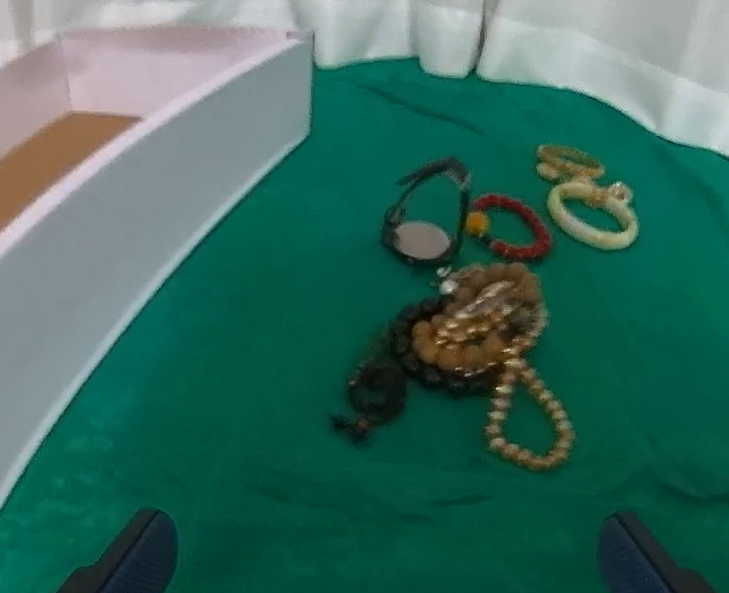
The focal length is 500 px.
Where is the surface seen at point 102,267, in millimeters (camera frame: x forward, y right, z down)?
(240, -137, -19)

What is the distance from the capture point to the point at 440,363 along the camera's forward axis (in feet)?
0.817

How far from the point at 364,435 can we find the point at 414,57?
0.572 meters

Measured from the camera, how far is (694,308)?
0.321 m

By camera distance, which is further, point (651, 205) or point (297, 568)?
point (651, 205)

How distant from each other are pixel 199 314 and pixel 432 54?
481mm

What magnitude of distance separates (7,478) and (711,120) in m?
0.822

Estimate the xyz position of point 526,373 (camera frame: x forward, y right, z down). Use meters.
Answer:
(0.257, 0.087, 0.040)

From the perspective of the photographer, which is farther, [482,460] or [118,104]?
[118,104]

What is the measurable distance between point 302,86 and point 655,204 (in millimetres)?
343

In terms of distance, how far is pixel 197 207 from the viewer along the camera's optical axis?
1.040ft

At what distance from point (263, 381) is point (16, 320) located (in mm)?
128

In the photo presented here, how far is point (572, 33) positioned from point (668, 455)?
57.6cm

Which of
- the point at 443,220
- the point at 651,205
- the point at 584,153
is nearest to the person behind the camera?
the point at 443,220

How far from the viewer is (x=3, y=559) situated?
0.168 m

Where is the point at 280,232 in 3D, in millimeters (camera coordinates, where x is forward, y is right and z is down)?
(344, -58, -45)

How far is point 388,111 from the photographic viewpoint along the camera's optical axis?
0.504m

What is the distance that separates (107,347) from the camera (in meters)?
0.260

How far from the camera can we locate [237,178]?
1.166 ft

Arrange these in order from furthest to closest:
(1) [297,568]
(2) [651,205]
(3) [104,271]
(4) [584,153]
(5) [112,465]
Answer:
1. (4) [584,153]
2. (2) [651,205]
3. (3) [104,271]
4. (5) [112,465]
5. (1) [297,568]

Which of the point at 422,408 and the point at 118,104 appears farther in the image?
the point at 118,104

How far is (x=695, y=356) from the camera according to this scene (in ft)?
0.935

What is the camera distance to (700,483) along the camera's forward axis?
21.4 centimetres
